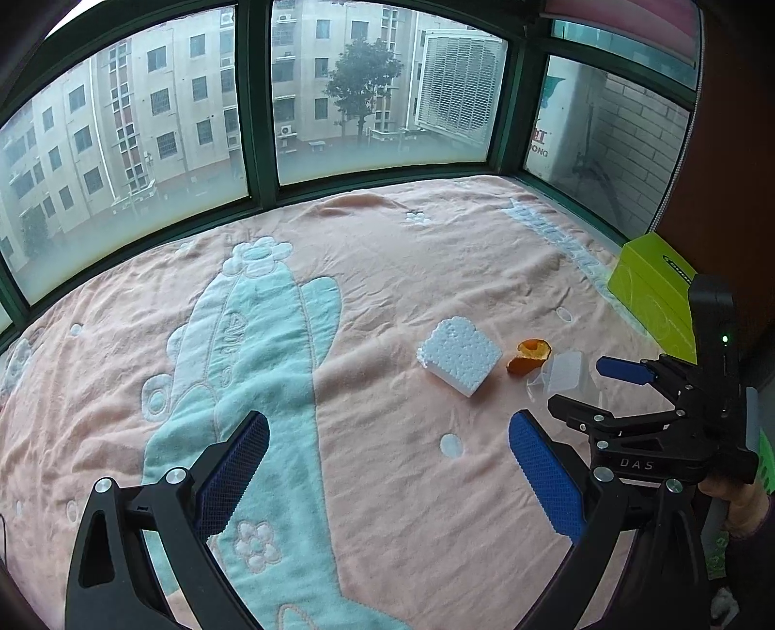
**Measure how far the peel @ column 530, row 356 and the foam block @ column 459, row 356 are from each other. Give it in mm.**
64 mm

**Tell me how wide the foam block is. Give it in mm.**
62 mm

